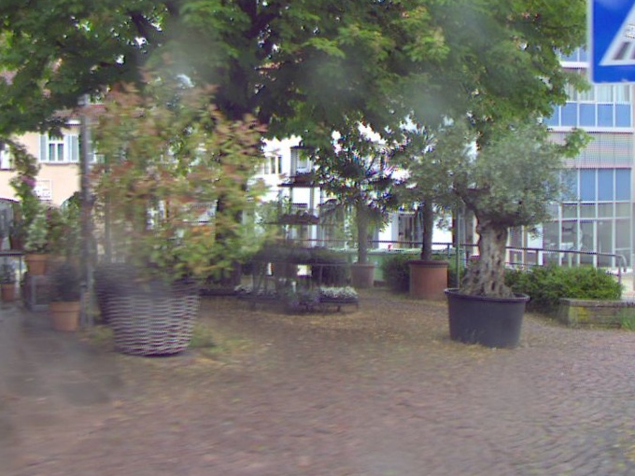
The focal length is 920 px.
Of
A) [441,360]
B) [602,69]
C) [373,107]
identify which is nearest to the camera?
[602,69]

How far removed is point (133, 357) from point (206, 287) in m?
7.80

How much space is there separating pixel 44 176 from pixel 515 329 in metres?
36.4

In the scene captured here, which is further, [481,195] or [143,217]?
[481,195]

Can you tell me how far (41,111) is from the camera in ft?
42.0

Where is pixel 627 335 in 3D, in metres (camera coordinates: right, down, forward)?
(3.63, 1.10, 11.45)

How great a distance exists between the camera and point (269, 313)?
11.6 m

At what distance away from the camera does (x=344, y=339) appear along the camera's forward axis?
935 centimetres

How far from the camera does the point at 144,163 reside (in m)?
7.86

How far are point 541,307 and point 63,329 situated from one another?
28.0 ft

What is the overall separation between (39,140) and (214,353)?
38.6m

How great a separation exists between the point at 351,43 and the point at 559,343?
4.17 meters

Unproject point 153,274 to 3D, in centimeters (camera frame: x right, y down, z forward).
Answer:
(-141, 30, 776)

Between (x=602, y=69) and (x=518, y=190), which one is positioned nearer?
(x=602, y=69)

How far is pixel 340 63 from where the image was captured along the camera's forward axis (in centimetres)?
1267

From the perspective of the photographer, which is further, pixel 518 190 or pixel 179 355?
pixel 518 190

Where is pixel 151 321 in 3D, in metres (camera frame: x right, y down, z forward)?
(-1.38, 0.66, 7.50)

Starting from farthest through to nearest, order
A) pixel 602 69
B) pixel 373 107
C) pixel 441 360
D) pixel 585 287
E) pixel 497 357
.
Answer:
pixel 585 287
pixel 373 107
pixel 497 357
pixel 441 360
pixel 602 69

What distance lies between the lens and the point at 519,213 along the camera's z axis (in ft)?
35.3

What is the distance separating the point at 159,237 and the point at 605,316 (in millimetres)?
8289

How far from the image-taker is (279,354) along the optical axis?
8.06 metres

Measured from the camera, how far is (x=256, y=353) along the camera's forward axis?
8033mm

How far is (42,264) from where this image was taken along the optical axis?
1080cm
